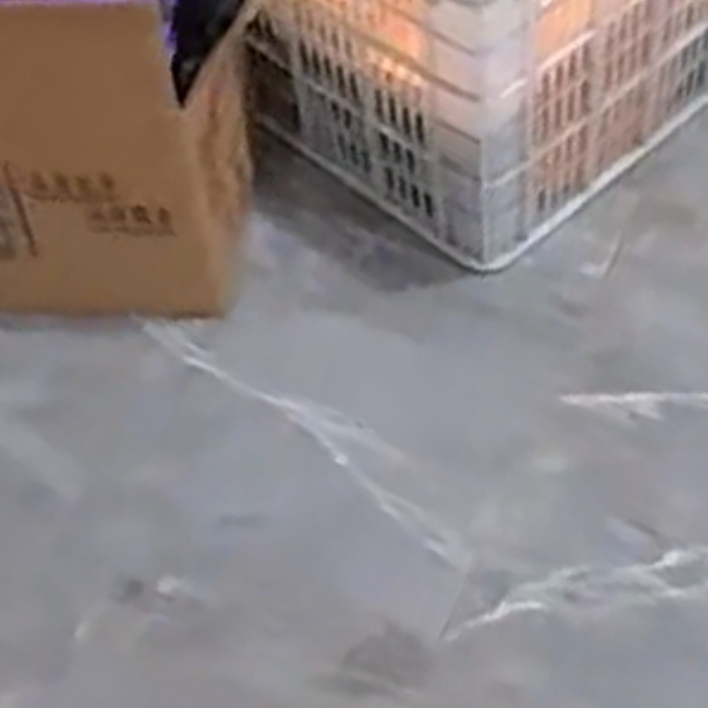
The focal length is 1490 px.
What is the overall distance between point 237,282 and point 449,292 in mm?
227

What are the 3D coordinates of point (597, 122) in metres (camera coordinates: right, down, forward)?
(0.261, -0.249, 1.585)

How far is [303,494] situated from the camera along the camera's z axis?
4.712ft

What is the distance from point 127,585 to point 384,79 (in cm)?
55.7

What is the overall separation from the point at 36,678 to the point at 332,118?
0.672m

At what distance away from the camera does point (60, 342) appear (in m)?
1.566

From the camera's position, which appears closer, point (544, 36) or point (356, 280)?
point (544, 36)

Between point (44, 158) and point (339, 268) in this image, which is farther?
point (339, 268)

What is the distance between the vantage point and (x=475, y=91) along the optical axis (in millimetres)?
1408

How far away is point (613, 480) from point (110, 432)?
0.495m

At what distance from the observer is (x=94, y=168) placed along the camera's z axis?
1431mm

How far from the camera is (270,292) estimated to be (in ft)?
5.253

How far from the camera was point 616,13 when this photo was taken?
1.491 meters

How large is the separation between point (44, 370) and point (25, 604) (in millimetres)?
255

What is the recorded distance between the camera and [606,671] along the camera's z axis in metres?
1.330

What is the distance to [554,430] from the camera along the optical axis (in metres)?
1.478

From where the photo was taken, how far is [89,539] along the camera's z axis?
1.428 metres

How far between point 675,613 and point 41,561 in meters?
0.586

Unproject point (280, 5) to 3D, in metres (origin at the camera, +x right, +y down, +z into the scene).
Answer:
(-0.078, -0.367, 1.561)

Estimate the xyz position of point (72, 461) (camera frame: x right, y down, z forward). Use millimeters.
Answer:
(-273, 103, 1482)
